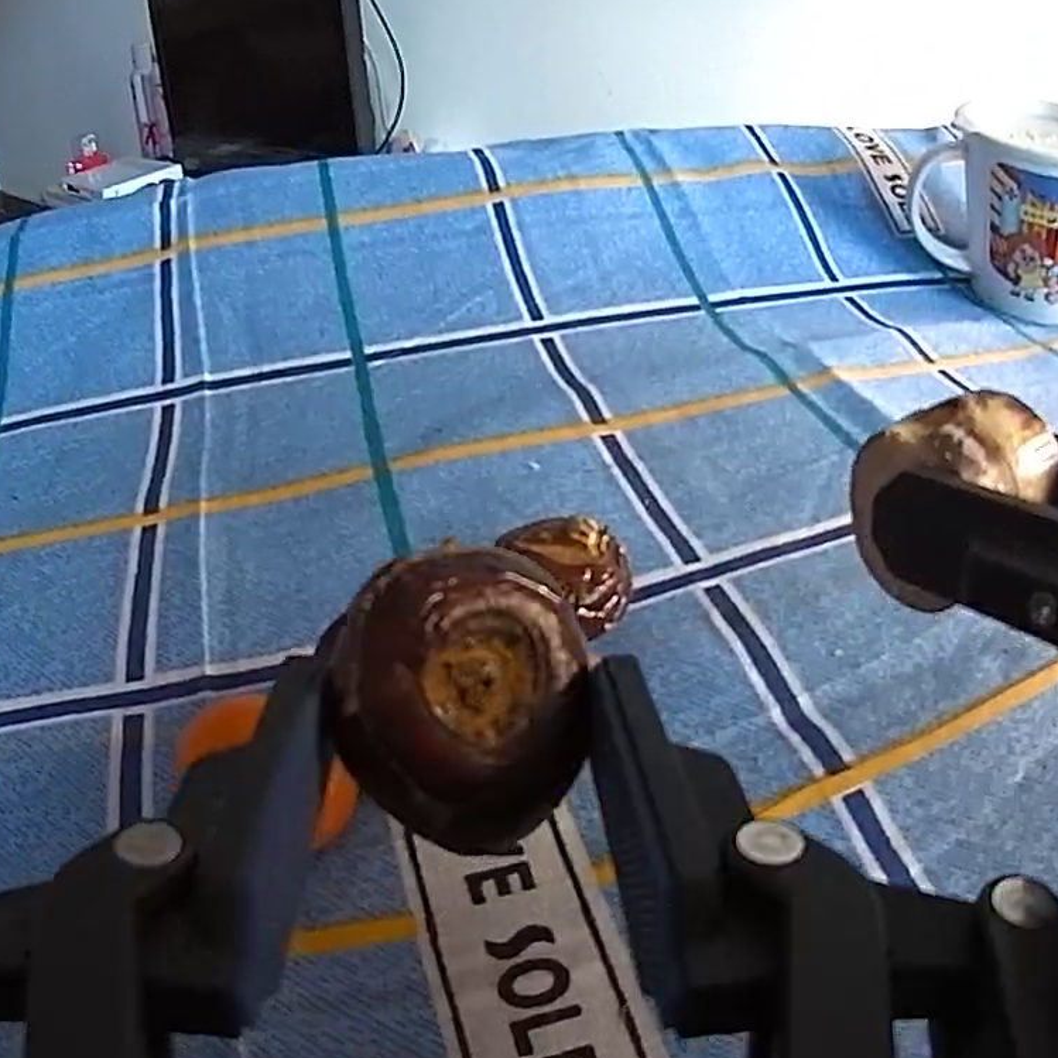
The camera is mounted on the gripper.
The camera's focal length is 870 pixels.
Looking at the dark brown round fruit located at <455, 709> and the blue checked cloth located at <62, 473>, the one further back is the blue checked cloth.
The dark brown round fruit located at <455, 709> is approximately three centimetres in width.
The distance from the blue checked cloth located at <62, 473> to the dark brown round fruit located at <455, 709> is twenty-four centimetres.
